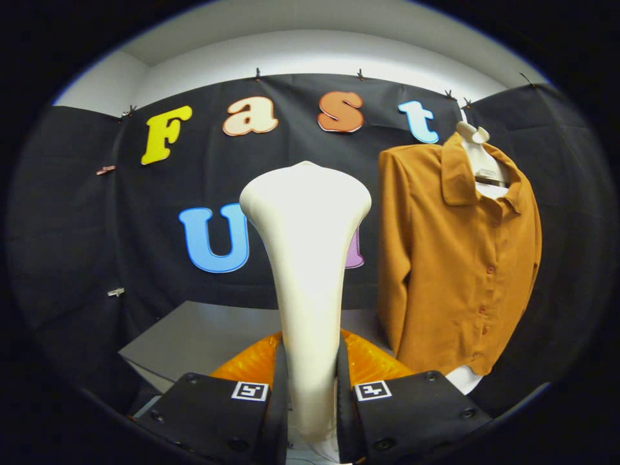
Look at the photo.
Relative to the camera, the grey counter at pixel (187, 336) sits at a depth of thirteen inches.
The straight-line distance between the grey counter at pixel (187, 336) and point (374, 167) is thirty-five inches.
In this image, the depth of point (263, 369) is roughly three inches.
In the depth comparison of point (374, 167) and point (321, 366), the closer one is point (321, 366).
Of point (242, 332) and point (474, 289), the camera is closer to point (474, 289).
From the look of it, point (256, 103) is twenty-nine inches from the camera.
Along the camera's viewing axis, point (433, 264) is twelve inches out.
